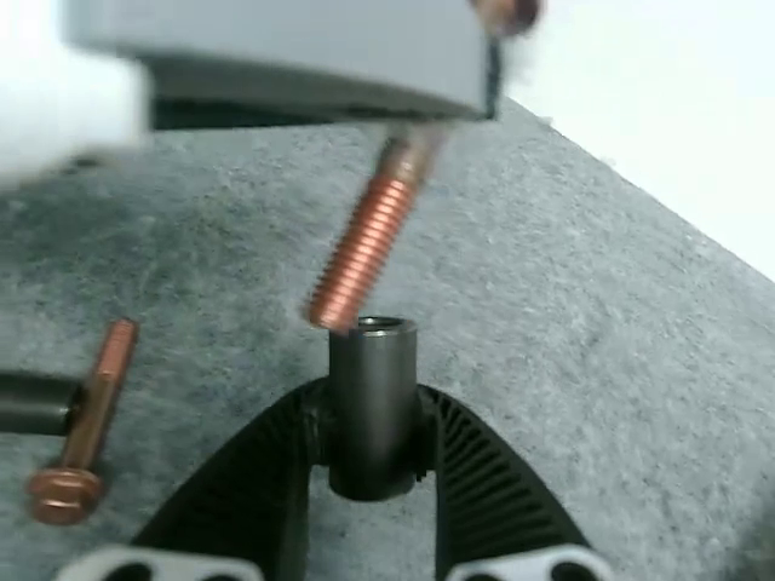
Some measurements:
What length does the copper bolt @ (351, 272) have, in millimeters? 38
Where along the depth axis is the copper bolt @ (351, 272), counting from the camera, in millimeters? 91
